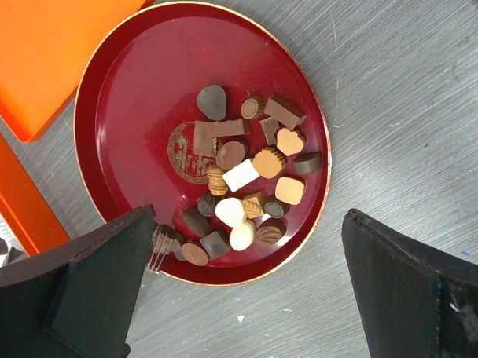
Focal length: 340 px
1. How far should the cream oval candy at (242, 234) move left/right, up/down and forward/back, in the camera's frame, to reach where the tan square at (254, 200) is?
1.3 centimetres right, 3.8 centimetres up, 1.9 centimetres back
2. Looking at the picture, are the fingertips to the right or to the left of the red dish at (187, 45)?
right
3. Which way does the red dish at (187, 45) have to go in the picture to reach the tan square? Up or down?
down
